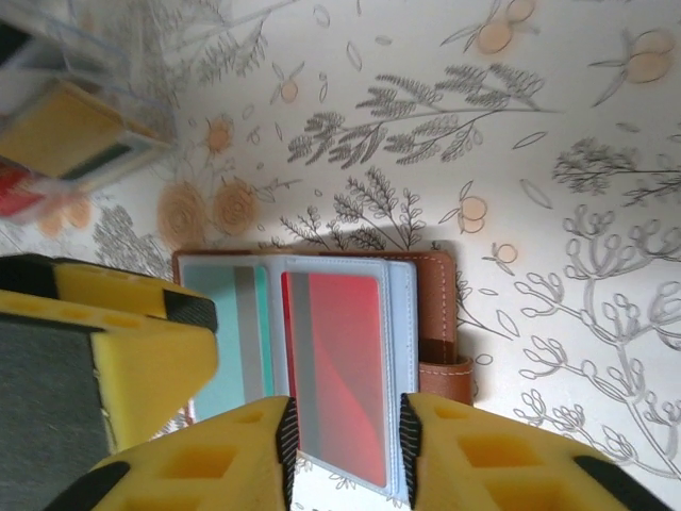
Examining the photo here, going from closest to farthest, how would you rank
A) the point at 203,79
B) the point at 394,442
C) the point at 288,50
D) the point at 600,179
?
the point at 600,179 < the point at 394,442 < the point at 288,50 < the point at 203,79

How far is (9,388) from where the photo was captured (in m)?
0.094

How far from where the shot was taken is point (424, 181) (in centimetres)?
16.3

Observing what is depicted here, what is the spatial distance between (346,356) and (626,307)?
10.2 centimetres

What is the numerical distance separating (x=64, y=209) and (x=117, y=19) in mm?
136

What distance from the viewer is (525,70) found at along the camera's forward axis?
14.1cm

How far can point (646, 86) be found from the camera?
12.5cm

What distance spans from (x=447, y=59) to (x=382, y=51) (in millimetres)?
27

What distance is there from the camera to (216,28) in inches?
8.13

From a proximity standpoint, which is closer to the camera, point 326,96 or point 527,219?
point 527,219

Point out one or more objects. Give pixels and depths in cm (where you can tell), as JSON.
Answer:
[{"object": "red card", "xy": [341, 362], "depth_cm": 17.5}, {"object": "card holder", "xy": [438, 309], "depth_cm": 15.9}, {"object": "teal card", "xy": [221, 341]}]

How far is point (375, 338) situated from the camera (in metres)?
0.163

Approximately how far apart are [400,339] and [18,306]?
12.0cm

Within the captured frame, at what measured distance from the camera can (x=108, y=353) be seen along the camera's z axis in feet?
0.331

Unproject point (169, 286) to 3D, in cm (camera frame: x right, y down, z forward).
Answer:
(-7.2, 1.3, 17.2)

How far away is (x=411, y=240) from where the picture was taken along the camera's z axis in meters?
0.168

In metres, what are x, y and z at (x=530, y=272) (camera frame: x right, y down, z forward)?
(0.066, 0.006, 0.147)

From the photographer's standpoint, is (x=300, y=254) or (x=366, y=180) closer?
(x=366, y=180)
